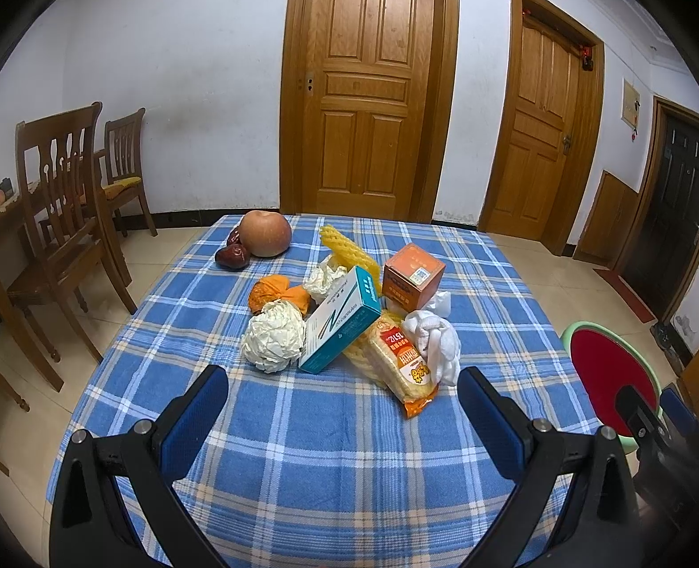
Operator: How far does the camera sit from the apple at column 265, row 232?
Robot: Around 344 mm.
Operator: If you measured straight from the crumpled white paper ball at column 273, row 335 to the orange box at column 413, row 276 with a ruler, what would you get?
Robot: Roughly 130 mm in a straight line.
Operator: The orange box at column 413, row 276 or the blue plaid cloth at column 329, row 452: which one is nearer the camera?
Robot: The blue plaid cloth is in front.
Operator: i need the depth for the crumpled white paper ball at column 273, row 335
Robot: I'd estimate 204 mm.
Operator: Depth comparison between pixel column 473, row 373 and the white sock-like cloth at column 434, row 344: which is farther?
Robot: Farther: the white sock-like cloth at column 434, row 344
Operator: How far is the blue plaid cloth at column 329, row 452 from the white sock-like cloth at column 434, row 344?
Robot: Around 115 mm, point to point.
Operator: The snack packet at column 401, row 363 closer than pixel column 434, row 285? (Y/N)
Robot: Y
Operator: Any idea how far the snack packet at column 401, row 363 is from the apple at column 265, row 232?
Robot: roughly 244 mm
